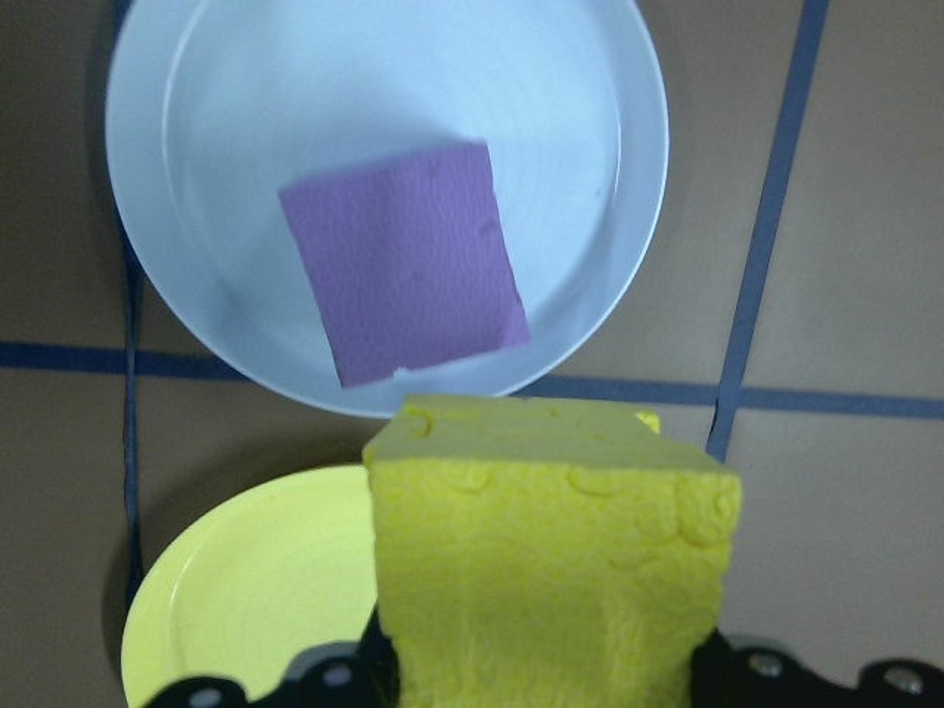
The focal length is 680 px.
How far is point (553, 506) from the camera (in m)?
0.12
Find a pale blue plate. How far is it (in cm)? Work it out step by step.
Position in the image: (223, 89)
Edges: (118, 209), (660, 209)
Span in pixels = 660 - 118 = 542 px
Real span ≈ 20.4 cm
Depth = focal length · real span / span in pixels = 680 · 20.4 / 542 = 25.6 cm
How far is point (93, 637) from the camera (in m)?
0.31
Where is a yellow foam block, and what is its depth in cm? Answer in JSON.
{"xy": [553, 553], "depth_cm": 11.7}
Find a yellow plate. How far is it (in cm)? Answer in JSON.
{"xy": [244, 612], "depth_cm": 30.8}
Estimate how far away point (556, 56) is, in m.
0.26
